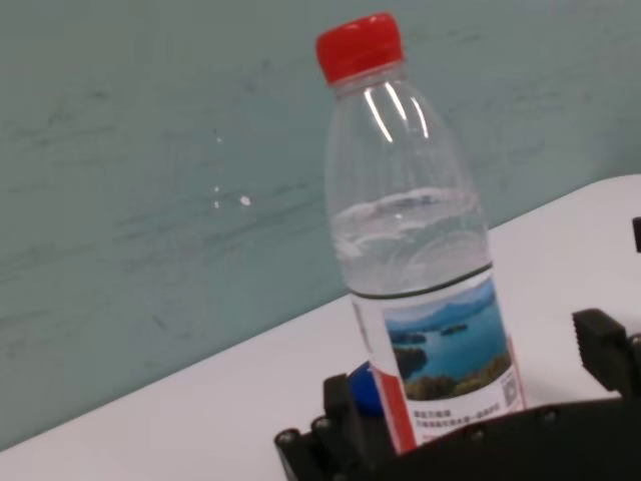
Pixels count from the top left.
From the bottle at pixel (421, 252), how far is the point at (488, 350)?
[A] 1.1 centimetres
[B] 5.1 centimetres
[C] 1.8 centimetres
[D] 3.0 centimetres
B

Compared with the point at (131, 50), is the bottle at pixel (421, 252) closer to the camera?
[A] No
[B] Yes
B

camera to the point at (540, 29) distance pls
[A] 66.8 centimetres
[B] 46.0 centimetres
A

Please report how much more distance separates the camera from the point at (271, 101) than from the point at (251, 400).
[A] 9.1 centimetres
[B] 13.7 centimetres
A

I want to know how far the point at (271, 101) is from the point at (582, 388).
[A] 9.4 centimetres
[B] 17.9 centimetres
[C] 66.1 centimetres
[D] 34.4 centimetres
D

Tell me the distance between the camera and the point at (351, 208).
[A] 9.5 centimetres
[B] 36.6 centimetres
[C] 14.9 centimetres
[D] 23.3 centimetres
D

I'd like the distance from the camera to the point at (582, 388).
[A] 54.9 centimetres
[B] 84.3 centimetres
[C] 35.8 centimetres
[D] 23.3 centimetres
C

